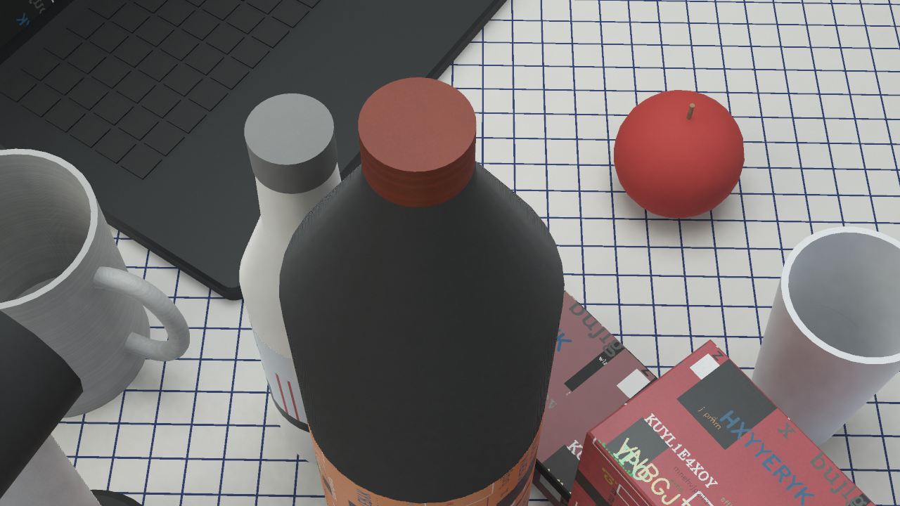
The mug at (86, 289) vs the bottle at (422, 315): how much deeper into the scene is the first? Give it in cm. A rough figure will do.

About 20cm

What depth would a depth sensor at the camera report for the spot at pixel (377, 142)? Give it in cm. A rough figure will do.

About 30cm

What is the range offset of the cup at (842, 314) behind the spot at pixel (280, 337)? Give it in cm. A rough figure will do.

About 9cm

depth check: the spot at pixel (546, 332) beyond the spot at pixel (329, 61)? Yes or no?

No

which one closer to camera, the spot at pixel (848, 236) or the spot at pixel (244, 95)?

The spot at pixel (848, 236)

